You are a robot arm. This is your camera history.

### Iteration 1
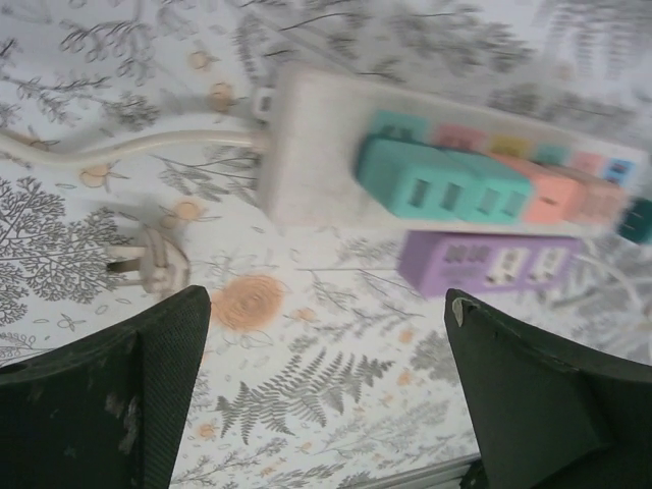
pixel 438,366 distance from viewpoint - 39.5 centimetres
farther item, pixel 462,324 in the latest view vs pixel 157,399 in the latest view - Pixel 462,324 in the latest view
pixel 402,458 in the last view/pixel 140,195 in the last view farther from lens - Pixel 402,458 in the last view

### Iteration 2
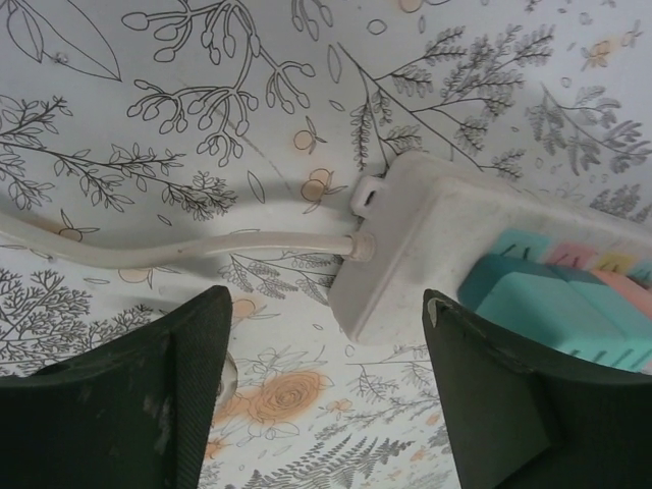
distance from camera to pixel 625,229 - 20.3 centimetres

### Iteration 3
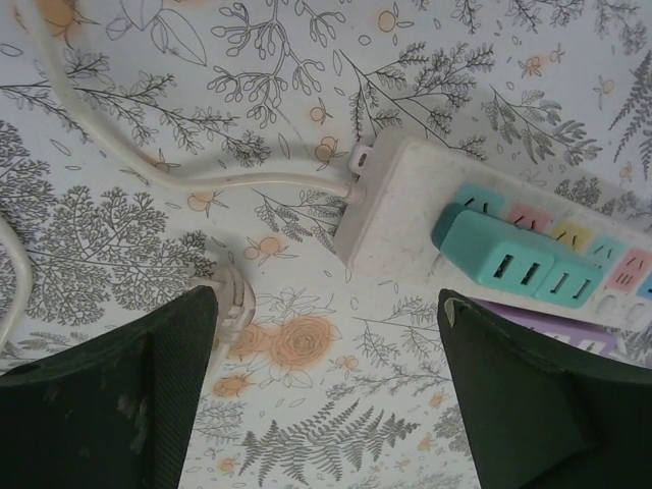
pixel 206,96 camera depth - 18.3 centimetres
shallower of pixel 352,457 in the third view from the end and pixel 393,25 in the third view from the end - Pixel 393,25 in the third view from the end

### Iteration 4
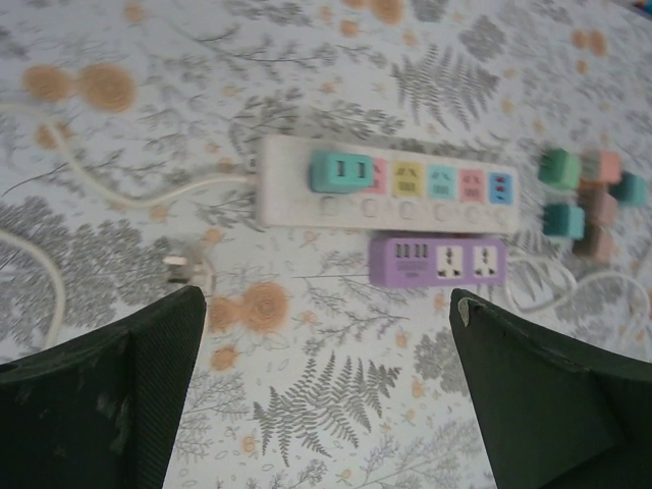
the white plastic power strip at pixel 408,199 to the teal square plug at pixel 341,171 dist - 10.7 centimetres
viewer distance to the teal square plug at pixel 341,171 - 31.2 centimetres
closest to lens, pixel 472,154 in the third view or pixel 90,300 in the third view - Pixel 90,300 in the third view
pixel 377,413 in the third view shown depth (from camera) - 32.9 centimetres
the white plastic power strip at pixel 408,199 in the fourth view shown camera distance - 39.2 centimetres
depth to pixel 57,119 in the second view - 10.6 centimetres
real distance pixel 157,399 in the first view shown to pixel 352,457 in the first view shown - 37.1 centimetres
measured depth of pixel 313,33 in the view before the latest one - 18.5 centimetres
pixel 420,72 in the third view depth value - 20.9 centimetres
